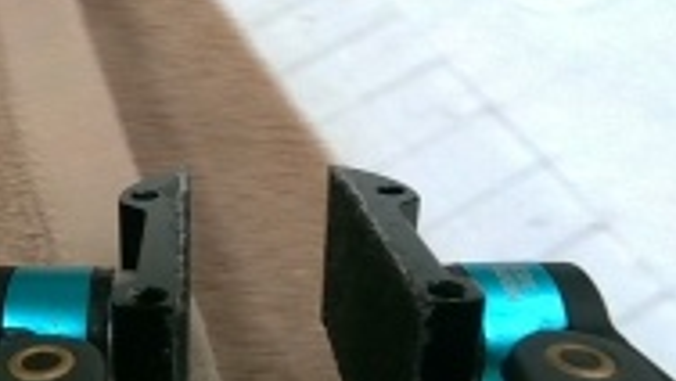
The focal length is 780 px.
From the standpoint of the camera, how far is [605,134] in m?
0.204

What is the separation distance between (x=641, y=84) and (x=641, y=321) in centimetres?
6.5

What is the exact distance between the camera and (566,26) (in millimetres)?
222

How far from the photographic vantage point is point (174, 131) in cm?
18.9

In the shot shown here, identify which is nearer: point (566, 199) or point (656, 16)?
point (566, 199)

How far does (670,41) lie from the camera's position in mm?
220

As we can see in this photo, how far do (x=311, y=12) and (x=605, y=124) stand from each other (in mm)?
81

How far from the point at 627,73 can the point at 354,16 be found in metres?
0.070

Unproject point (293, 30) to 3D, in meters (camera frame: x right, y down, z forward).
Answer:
(-0.013, -0.044, 0.220)

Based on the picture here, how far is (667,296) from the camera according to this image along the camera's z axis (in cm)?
18.3

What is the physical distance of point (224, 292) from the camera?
16.9cm

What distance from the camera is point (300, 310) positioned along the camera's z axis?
16.8cm

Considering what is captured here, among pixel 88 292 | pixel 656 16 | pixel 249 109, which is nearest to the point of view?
pixel 88 292

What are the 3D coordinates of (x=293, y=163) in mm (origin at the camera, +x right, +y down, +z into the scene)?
(-11, -6, 186)

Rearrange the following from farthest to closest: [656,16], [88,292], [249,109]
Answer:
[656,16] > [249,109] > [88,292]

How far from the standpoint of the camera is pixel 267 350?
163mm

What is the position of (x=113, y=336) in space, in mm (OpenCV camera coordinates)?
(-23, 15, 76)

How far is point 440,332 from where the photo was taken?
3.13 inches

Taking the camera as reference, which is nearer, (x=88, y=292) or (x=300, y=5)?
(x=88, y=292)

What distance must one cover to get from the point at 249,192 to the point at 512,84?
0.075m

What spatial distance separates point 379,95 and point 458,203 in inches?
1.43
